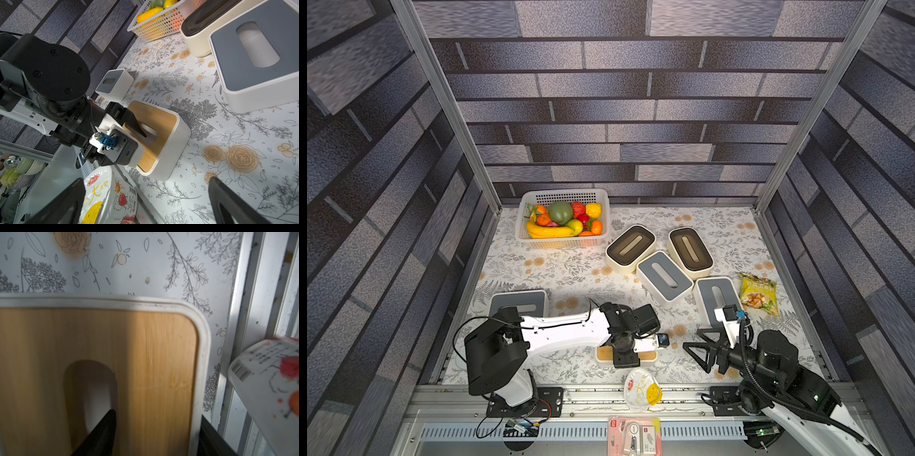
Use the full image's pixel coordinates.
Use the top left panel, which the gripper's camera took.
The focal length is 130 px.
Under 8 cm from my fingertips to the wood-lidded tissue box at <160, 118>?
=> no
